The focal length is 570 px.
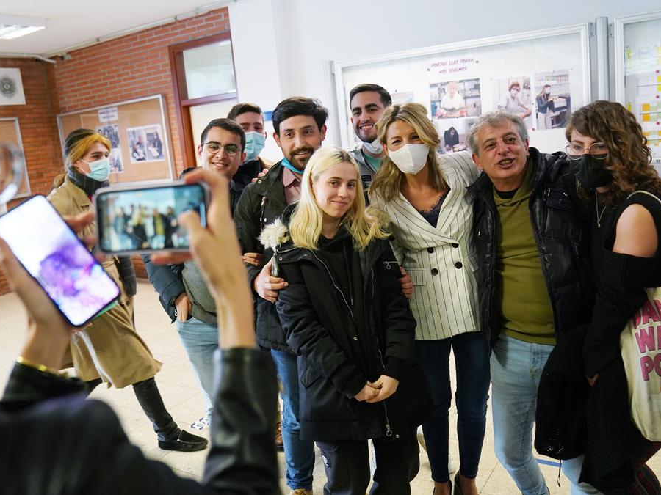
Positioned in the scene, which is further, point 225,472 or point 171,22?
point 171,22

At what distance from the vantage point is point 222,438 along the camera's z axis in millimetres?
702

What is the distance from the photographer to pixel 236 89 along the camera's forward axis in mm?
6796

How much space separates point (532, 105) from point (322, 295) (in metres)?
3.59

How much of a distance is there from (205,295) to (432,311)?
1108 millimetres

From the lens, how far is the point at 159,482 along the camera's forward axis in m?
0.57

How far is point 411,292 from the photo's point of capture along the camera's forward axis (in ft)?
7.41

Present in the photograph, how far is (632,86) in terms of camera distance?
4493mm

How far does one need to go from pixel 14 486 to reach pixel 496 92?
510 cm

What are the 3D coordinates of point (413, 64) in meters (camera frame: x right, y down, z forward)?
(0.78, -1.71, 5.35)

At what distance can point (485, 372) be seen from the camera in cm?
234

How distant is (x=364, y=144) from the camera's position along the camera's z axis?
303 cm

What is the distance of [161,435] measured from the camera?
3270mm

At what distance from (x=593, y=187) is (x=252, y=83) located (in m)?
4.95

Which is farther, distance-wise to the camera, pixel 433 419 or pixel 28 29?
pixel 28 29

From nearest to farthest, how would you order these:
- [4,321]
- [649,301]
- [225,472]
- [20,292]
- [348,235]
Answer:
[225,472]
[20,292]
[649,301]
[348,235]
[4,321]

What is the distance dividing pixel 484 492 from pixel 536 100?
3440mm

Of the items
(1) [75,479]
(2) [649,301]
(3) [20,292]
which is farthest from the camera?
(2) [649,301]

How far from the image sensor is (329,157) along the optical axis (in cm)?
222

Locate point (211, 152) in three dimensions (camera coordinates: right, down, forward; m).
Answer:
(-0.59, -0.47, 2.82)

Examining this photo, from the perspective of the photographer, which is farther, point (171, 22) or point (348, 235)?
point (171, 22)

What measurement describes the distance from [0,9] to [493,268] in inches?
230

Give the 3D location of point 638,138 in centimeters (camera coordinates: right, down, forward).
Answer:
(103, -36, 192)
